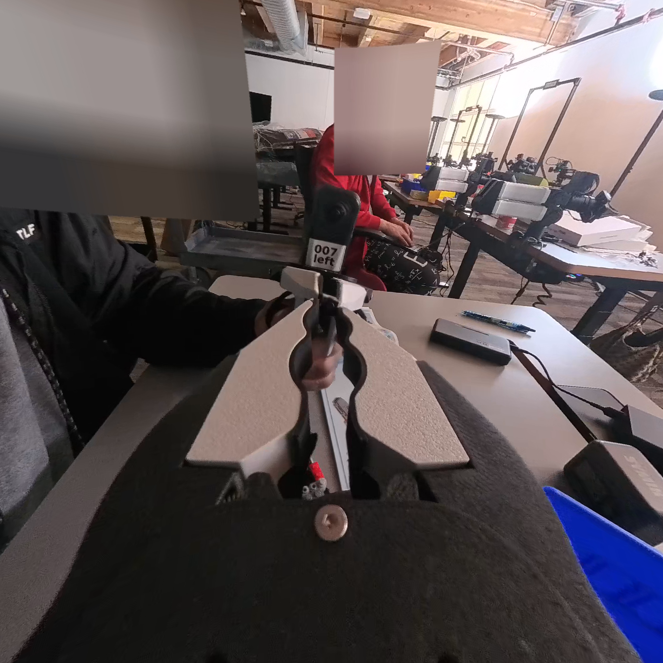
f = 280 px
> Depth ordering question: the spot at (444, 186) in front of the spot at (61, 559) relative to the camera?
No
> Find the real distance, not the image one, between the spot at (444, 186) and the spot at (617, 231).
803 mm
> Is the spot at (354, 290) at less than 400 mm from the camera?
Yes
> Depth estimate for the spot at (411, 198), please.
2402 mm
> Is the spot at (217, 326) set back farther from the camera than the spot at (644, 369)?
No
> Find the distance between the spot at (617, 231) and the camera.
1186 mm
